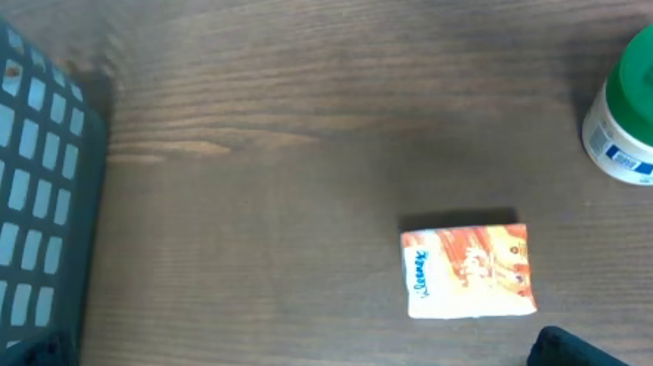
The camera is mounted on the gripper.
Along the camera's viewing axis, the small orange box at (470, 272) is two hundred seventy-nine millimetres out.
The true width of the small orange box at (470, 272) is seventy-one millimetres.
